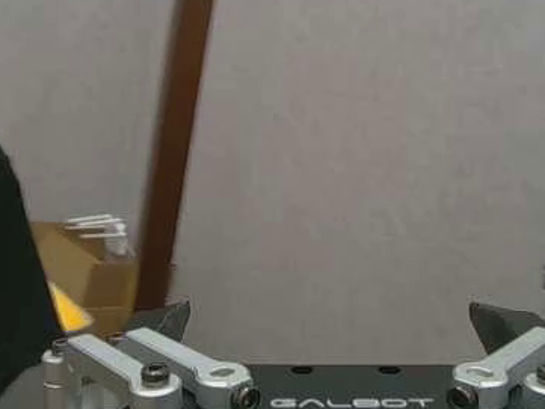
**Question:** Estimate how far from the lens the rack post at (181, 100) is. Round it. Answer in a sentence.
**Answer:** Measured from the camera, the rack post at (181, 100) is 25 inches away.

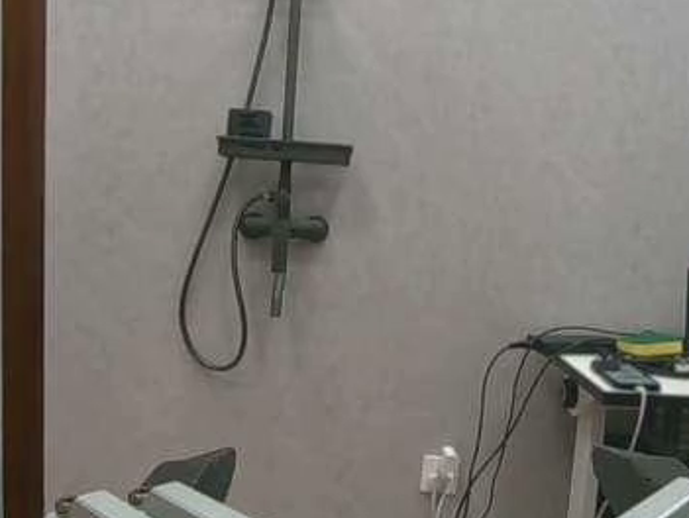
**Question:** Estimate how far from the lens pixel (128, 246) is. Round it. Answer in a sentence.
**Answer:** Measured from the camera, pixel (128, 246) is 69 inches away.

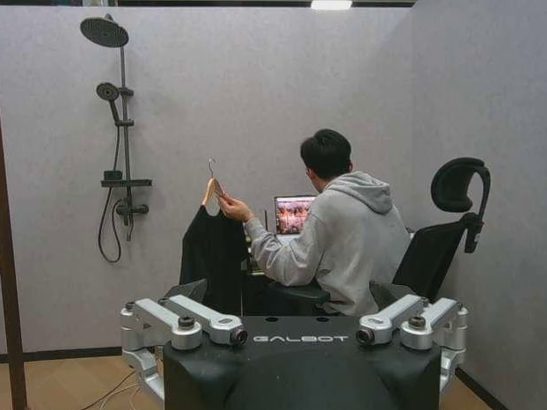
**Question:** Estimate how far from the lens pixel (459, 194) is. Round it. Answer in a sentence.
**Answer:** Measured from the camera, pixel (459, 194) is 44 inches away.

